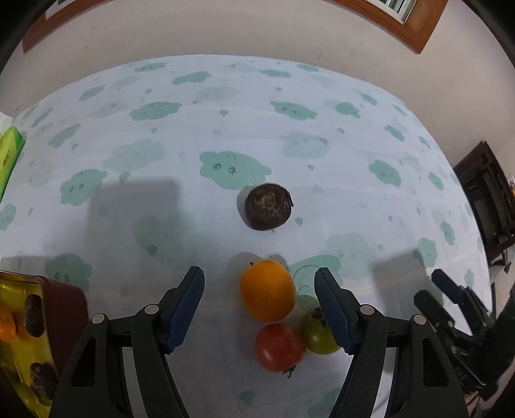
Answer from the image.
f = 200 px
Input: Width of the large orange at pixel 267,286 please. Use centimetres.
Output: Roughly 3.3 centimetres.
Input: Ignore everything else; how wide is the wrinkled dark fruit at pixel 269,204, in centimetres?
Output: About 3.6 centimetres.
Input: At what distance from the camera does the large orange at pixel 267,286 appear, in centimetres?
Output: Depth: 11.2 centimetres.
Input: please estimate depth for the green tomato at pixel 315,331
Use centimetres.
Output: It's about 10.5 centimetres away.
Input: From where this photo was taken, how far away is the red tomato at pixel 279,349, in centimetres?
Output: Approximately 9.9 centimetres.
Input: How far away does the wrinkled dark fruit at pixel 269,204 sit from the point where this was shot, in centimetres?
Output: It's about 14.6 centimetres away.
